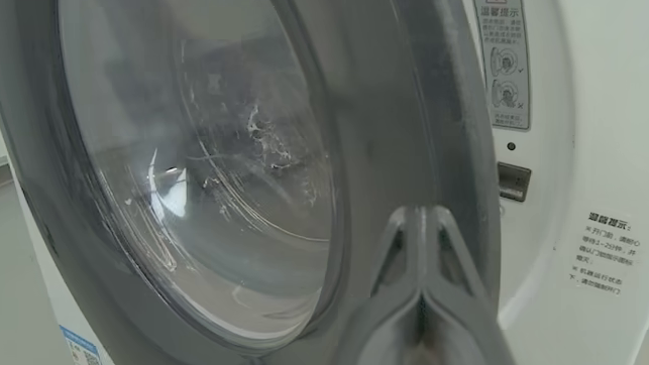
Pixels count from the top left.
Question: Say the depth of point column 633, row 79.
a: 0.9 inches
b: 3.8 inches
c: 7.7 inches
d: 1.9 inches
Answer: c: 7.7 inches

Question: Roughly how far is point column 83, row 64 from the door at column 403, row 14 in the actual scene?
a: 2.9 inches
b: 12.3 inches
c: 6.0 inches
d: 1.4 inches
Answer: b: 12.3 inches

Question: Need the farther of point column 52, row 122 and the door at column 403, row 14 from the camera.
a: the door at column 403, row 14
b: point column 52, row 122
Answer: b: point column 52, row 122

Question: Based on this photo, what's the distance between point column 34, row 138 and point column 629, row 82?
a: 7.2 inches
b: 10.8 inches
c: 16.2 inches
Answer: c: 16.2 inches

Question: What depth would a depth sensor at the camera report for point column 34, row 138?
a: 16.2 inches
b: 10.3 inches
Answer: a: 16.2 inches

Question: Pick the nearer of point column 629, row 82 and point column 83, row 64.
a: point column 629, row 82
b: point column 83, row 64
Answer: a: point column 629, row 82

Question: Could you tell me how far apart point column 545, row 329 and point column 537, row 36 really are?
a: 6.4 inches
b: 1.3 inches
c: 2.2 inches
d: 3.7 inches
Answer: a: 6.4 inches

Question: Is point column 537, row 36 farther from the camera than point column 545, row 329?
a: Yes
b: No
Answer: b: No

